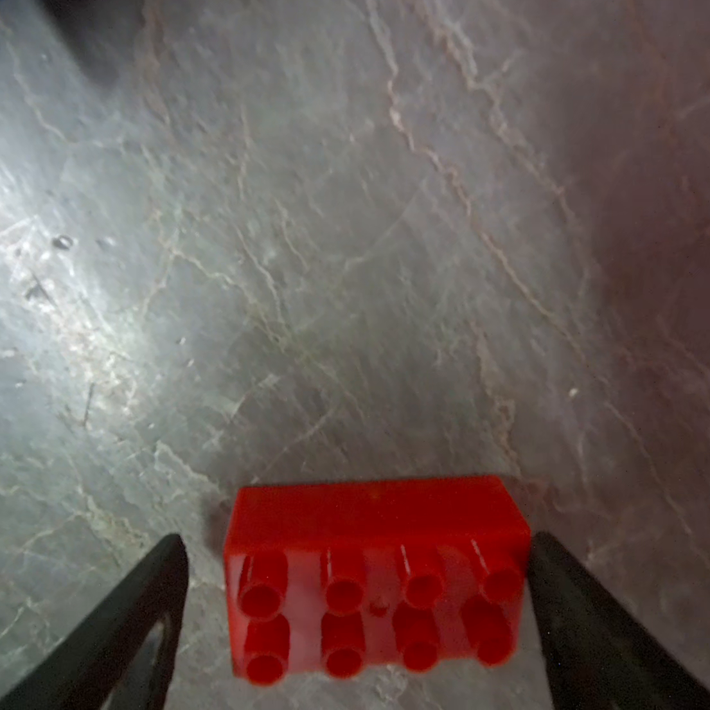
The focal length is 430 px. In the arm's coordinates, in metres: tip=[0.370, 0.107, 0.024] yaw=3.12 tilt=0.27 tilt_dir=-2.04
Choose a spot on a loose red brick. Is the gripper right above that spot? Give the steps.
Loose red brick: at (376, 573)
Where the gripper would land: (360, 562)
Gap right in the image ≈ 0.003 m
Gap up in the image ≈ 0.002 m
Image right, in the arm's axes = (cos(yaw), sin(yaw)) = (cos(3.12), sin(3.12)) = (-1.000, 0.022)
Image up, in the arm's axes = (-sin(yaw), cos(yaw)) = (-0.022, -1.000)
Move = gap right × image right + gap up × image up = 0.003 × (-1.000, 0.022) + 0.002 × (-0.022, -1.000) = (-0.003, -0.002) m
Goal = tip + move = (0.370, 0.107) + (-0.003, -0.002) = (0.367, 0.105) m
Distance to move = √((-0.003)² + (-0.002)²) = 0.004 m
Lined up (within 0.02 m)? 0.004 < 0.02, so yes
